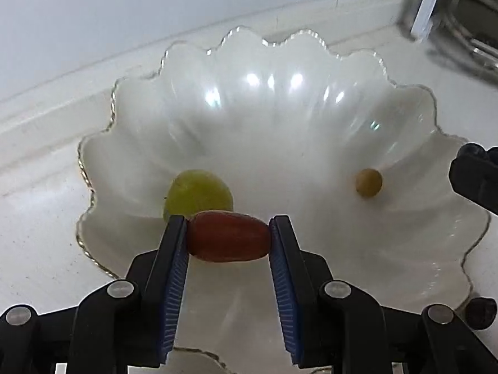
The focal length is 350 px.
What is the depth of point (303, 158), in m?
0.29
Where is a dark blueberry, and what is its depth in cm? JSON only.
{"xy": [480, 311], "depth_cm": 18.4}
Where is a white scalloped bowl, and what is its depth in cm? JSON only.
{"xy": [289, 118], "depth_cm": 31.3}
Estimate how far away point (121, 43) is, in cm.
28.8
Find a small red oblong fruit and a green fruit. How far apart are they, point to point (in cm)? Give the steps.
Small red oblong fruit: pixel (218, 235), depth ≈ 11.0 cm
Green fruit: pixel (196, 190), depth ≈ 21.7 cm
Offset in the image plane ≈ 1.7 cm
Depth offset = 21.7 - 11.0 = 10.7 cm
Straight-line distance = √(offset in the image plane² + depth offset²) = √(1.7² + 10.7²) = 10.8 cm
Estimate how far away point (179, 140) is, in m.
0.29
